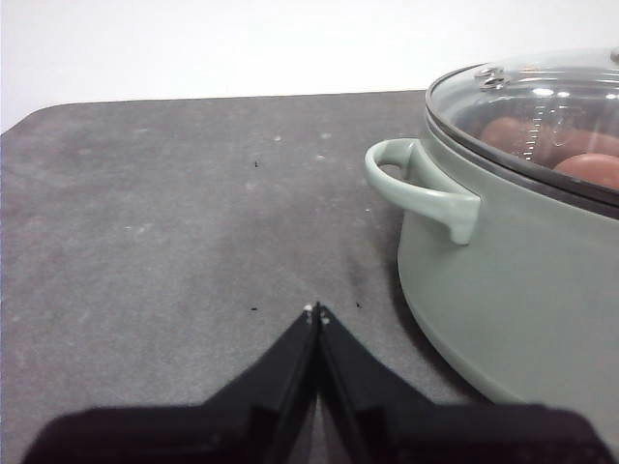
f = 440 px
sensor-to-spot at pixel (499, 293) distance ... 192 mm.
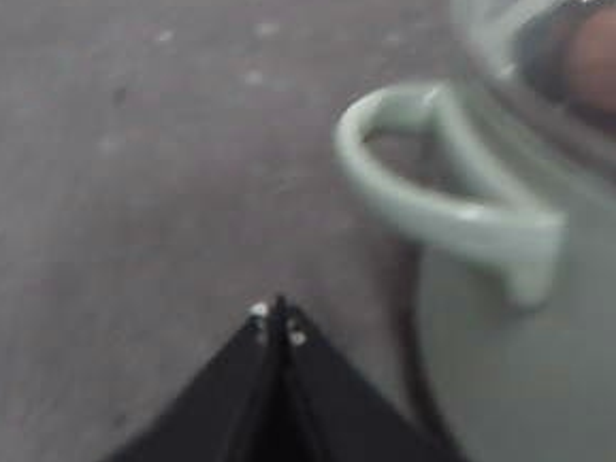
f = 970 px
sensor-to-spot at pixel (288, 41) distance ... 578 mm.
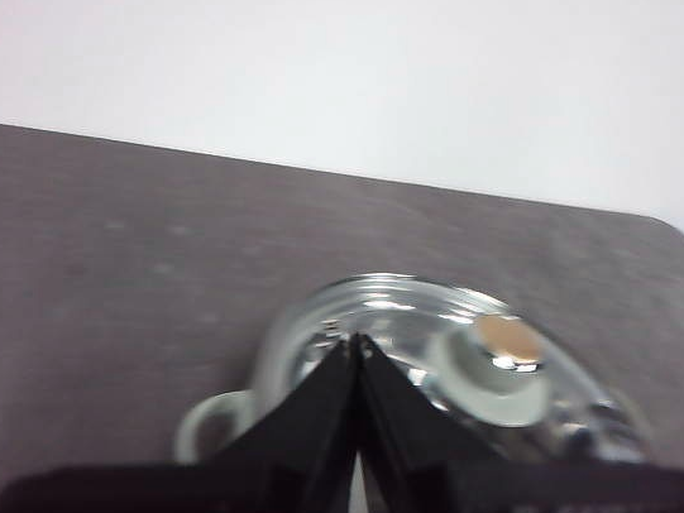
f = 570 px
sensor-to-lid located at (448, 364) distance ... 307 mm.
